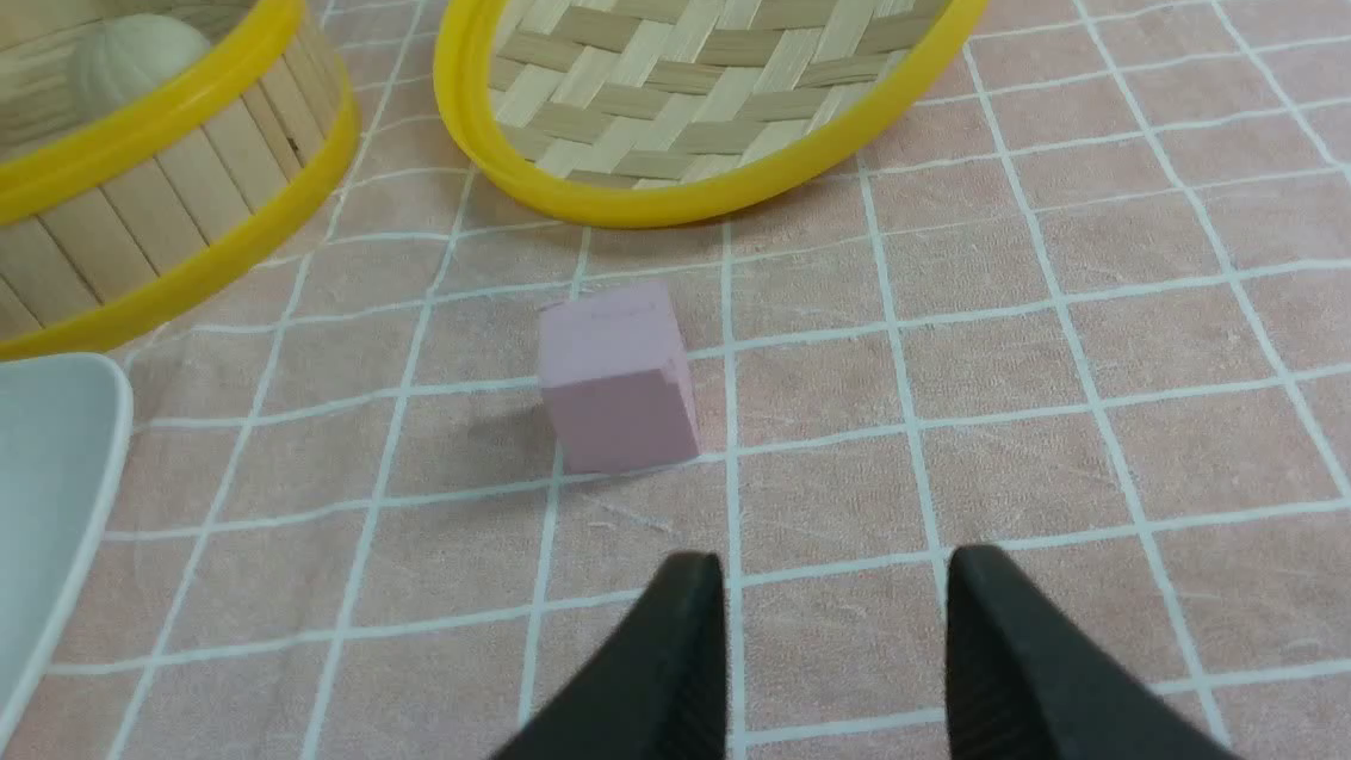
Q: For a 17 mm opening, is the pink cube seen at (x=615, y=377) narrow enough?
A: no
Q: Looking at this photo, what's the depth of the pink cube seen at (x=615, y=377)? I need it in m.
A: 0.264 m or so.
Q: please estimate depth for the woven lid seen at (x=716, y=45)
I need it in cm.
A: That's 41.2 cm.
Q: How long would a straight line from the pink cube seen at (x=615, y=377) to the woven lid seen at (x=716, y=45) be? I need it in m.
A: Best guess: 0.193 m.
